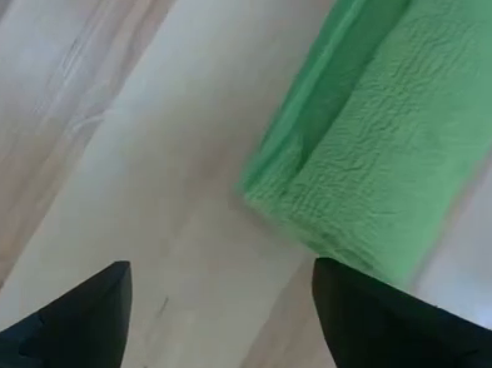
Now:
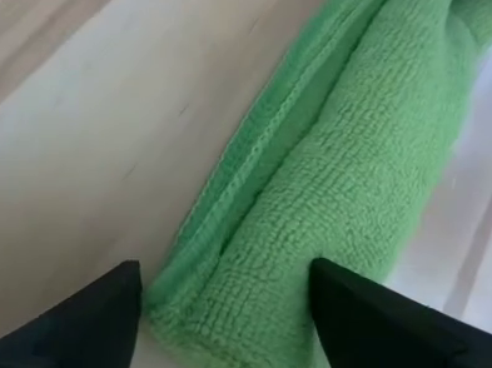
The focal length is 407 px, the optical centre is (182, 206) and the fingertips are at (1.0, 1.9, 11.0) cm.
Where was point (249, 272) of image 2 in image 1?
[335, 163]
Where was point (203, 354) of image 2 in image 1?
[292, 226]
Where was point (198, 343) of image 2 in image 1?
[287, 218]
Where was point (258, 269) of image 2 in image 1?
[343, 160]
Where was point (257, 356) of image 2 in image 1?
[334, 229]
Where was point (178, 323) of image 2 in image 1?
[271, 202]
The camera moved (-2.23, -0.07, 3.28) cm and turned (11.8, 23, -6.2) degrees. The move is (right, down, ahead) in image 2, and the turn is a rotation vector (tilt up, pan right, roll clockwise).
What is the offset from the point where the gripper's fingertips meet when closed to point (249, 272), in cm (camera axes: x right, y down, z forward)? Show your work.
Match in image 1: (335, 163)
Lens distortion: small
Corrected for the turn = (335, 163) rotated by (-11.8, -23, 6.2) degrees = (164, 255)
Parallax in x = 164 − 249 = -85 px
Pixels from centre = 164 − 182 = -18 px
Depth = (focal length × move right − pixels from centre × move ahead) ÷ parallax = (407 × (-2.23) − (-18) × 3.28) ÷ (-85) = (-907.61 − (-59.04)) ÷ (-85) = -848.57 ÷ (-85) = 10.0 cm
Right of the camera = (x − centre x) × depth ÷ focal length = (249 − 182) × 10.0 ÷ 407 = 1.6 cm
Down from the camera = (y − centre y) × depth ÷ focal length = (272 − 206) × 10.0 ÷ 407 = 1.6 cm
Offset = (right, down, depth) − fingertips = (1.6, 1.6, 10.0) − (1.0, 1.9, 11.0) = (0.6, -0.3, -1.0) cm
Would the fingertips close on that exact spot? yes
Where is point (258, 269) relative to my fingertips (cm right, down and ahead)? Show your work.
Match in image 1: (343, 160)
Lens distortion: small
Corrected for the turn = (343, 160) rotated by (-11.8, -23, 6.2) degrees = (171, 253)
Parallax in x = 171 − 258 = -87 px
Pixels from centre = 171 − 182 = -11 px
Depth = (focal length × move right − pixels from centre × move ahead) ÷ parallax = (407 × (-2.23) − (-11) × 3.28) ÷ (-87) = (-907.61 − (-36.08)) ÷ (-87) = -871.53 ÷ (-87) = 10.0 cm
Right of the camera = (x − centre x) × depth ÷ focal length = (258 − 182) × 10.0 ÷ 407 = 1.9 cm
Down from the camera = (y − centre y) × depth ÷ focal length = (269 − 206) × 10.0 ÷ 407 = 1.5 cm
Offset = (right, down, depth) − fingertips = (1.9, 1.5, 10.0) − (1.0, 1.9, 11.0) = (0.9, -0.4, -1.0) cm
Would the fingertips close on that exact spot? yes
